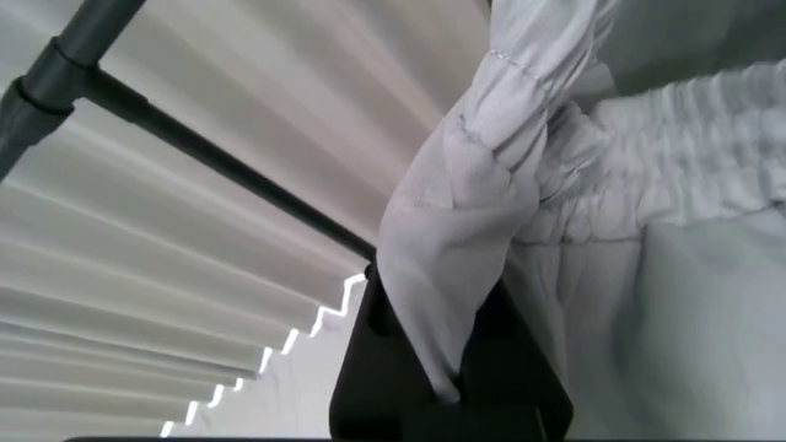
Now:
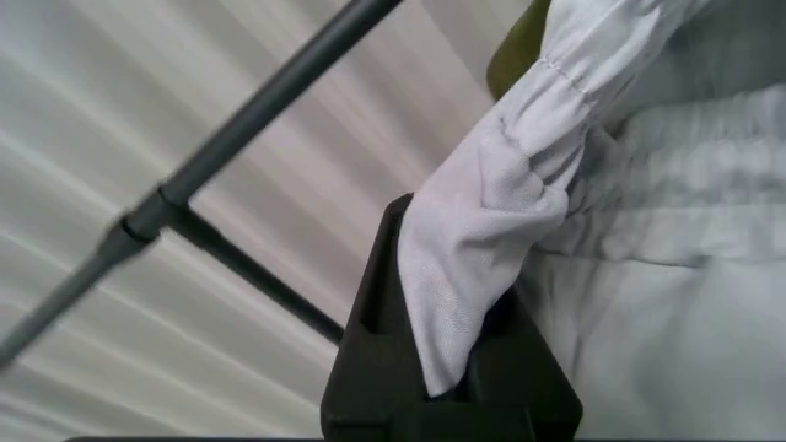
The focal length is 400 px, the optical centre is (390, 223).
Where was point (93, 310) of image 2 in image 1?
[21, 214]
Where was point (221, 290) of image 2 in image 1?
[163, 182]
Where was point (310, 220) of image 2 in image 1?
[249, 99]
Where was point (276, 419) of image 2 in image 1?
[243, 301]
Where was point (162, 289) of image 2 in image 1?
[96, 185]
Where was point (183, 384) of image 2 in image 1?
[142, 279]
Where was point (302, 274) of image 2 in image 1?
[249, 159]
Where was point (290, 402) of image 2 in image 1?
[254, 285]
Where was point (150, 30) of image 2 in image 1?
out of view
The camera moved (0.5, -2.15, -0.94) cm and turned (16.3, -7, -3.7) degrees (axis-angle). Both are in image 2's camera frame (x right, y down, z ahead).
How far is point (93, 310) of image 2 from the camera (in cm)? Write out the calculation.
In image 1: (21, 214)
Lens distortion: too large to triangulate
Estimated depth ≈ 102.5 cm
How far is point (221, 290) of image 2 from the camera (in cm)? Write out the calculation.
In image 1: (163, 182)
Lens distortion: small
Without the rotation = (163, 182) rotated by (-16.3, 7, 3.7) degrees = (222, 283)
Parallax in y = 283 - 290 = -7 px, too small to triangulate
Estimated depth ≈ 107.0 cm
